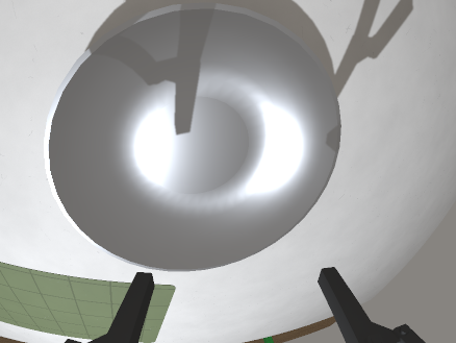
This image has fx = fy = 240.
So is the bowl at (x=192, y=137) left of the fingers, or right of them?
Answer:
Pretty sure it's left.
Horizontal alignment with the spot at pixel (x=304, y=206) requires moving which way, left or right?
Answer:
Going by the photo, right.
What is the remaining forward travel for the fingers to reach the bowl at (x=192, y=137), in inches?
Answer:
The bowl at (x=192, y=137): 3.0 in.
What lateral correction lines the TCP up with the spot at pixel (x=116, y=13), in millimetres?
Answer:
For the spot at pixel (x=116, y=13): 69 mm to the left.
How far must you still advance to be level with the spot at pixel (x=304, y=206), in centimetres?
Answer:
The spot at pixel (x=304, y=206): 7.7 cm.
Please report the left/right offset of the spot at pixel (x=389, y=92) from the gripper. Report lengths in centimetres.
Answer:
Just about 15.8 cm to the right.
